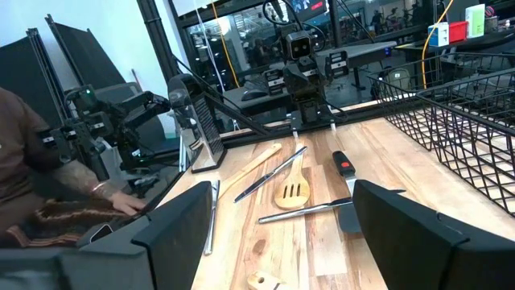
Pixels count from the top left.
How far forward until the jaws are level with the silver knife seen at (x=261, y=180)? Reply in plain English. To be level with the silver knife seen at (x=261, y=180), the gripper must still advance 38.1 cm.
What is the up/down distance the TCP must travel in the tool frame to align with the wooden slotted spoon seen at (x=292, y=192)? Reply in plain English. The up/down move of the end effector in its own frame that lines it up with the wooden slotted spoon seen at (x=292, y=192) is 18.4 cm down.
If the gripper were to line up with the silver knife seen at (x=261, y=180), would it shift left or right? Reply in plain English. The side of the gripper that the silver knife seen at (x=261, y=180) is on is the left.
With respect to the gripper, is the wooden slotted spoon seen at (x=292, y=192) located on the left or on the right? Reply in plain English. Relative to the gripper, the wooden slotted spoon seen at (x=292, y=192) is on the right.
The wooden slotted spoon seen at (x=292, y=192): still ahead of the fingertips after they advance 20 cm in the direction they face? yep
